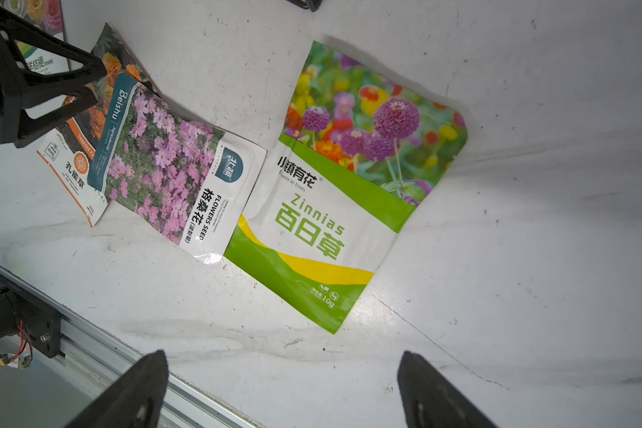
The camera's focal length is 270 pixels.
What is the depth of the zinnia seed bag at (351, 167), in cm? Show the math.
Actual size ≈ 17.6 cm
Endpoints: (285, 299), (394, 83)
Size in pixels = √((394 − 285)² + (299 − 83)²) = 242 px
Depth = focal length × actual size / size in pixels = 270 × 17.6 / 242 = 19.6 cm
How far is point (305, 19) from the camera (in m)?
0.200
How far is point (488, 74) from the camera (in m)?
0.167
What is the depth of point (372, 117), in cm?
18.5
